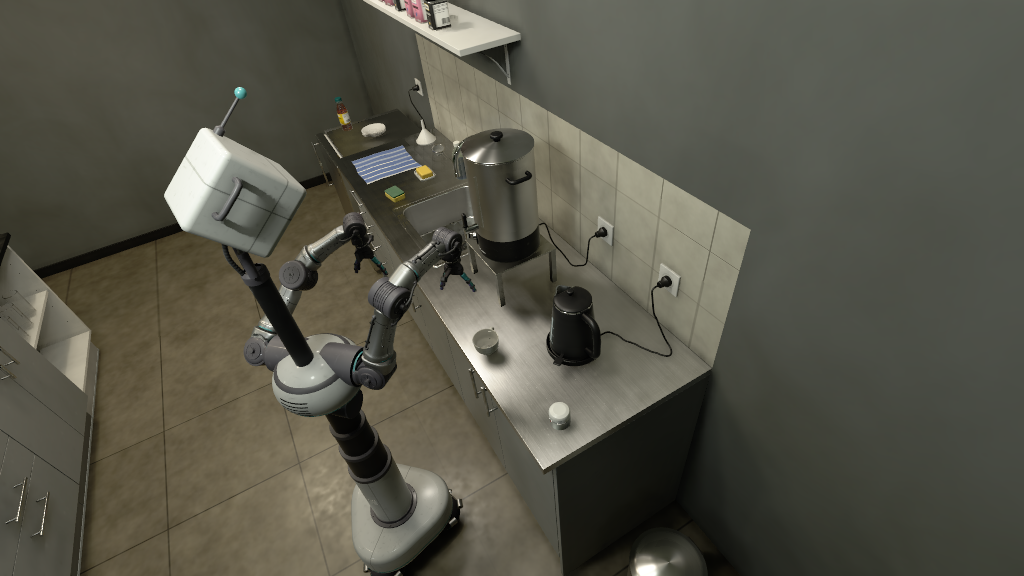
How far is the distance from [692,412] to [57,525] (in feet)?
8.470

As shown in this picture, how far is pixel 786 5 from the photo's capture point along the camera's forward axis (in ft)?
3.026

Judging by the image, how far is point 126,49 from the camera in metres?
3.360

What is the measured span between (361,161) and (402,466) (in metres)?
1.648

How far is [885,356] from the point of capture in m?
1.031

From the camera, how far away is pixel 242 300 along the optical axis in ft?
11.265

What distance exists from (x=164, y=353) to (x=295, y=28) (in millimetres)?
2494

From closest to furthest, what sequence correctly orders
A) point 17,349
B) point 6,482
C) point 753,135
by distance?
point 753,135
point 6,482
point 17,349

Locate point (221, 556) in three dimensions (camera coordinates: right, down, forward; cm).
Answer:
(-125.8, 116.3, 218.2)

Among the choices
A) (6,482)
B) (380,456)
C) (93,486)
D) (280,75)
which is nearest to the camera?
(380,456)

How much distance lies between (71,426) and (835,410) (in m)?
3.218

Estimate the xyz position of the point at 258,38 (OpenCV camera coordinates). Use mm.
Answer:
(-1857, -1828, 3690)

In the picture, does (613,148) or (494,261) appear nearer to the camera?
(613,148)

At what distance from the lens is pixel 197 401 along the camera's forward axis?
2.824 metres

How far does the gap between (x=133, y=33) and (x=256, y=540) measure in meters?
3.311

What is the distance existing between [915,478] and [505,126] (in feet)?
5.874

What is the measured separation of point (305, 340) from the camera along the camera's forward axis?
4.364 ft

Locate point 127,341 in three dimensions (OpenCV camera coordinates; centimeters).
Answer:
(-247.4, 34.4, 324.0)

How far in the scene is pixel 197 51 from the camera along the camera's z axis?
3554 millimetres

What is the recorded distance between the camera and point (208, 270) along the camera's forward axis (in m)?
3.723

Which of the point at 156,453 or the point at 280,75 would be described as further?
the point at 280,75

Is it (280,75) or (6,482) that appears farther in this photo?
(280,75)

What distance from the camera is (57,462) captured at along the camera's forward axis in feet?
7.399
